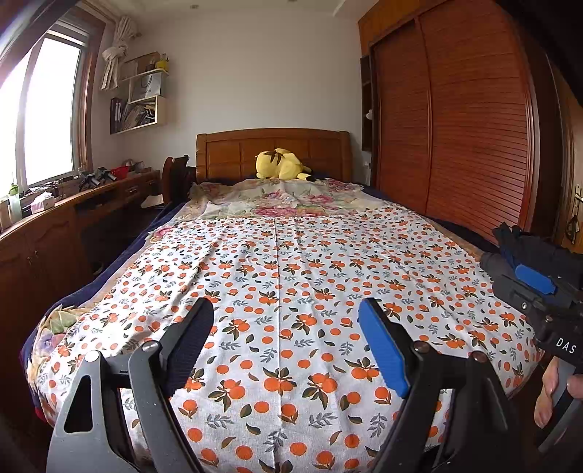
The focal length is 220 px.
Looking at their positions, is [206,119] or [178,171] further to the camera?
[206,119]

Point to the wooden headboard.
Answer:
(273,146)

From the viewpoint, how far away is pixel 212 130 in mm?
1828

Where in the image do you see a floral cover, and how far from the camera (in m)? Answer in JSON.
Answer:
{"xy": [284, 198], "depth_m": 1.377}

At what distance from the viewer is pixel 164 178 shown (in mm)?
1189

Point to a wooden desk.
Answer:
(73, 207)

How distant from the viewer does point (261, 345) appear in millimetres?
371

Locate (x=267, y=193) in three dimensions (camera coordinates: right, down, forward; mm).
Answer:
(-122, -351, 1520)

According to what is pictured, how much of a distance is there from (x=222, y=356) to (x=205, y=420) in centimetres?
12.8

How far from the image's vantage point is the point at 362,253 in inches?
28.29

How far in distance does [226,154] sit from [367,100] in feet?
4.704

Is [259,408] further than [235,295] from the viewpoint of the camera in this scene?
No

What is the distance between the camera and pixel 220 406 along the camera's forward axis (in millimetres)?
245

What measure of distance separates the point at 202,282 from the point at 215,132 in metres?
1.765

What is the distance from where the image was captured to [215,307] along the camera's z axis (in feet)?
1.547

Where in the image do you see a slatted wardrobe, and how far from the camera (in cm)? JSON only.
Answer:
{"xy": [456, 120], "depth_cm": 74.7}

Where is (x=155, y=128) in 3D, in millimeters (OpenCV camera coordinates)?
(-1259, -1123, 1716)

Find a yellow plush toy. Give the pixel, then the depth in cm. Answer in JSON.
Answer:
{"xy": [281, 166], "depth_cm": 170.7}

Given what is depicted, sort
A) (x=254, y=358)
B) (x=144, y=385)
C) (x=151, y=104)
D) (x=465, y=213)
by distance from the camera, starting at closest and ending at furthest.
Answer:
(x=144, y=385)
(x=254, y=358)
(x=465, y=213)
(x=151, y=104)

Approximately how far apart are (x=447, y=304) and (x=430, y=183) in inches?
36.16

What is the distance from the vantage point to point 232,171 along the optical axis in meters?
1.876

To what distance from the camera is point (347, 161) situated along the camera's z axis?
2000mm
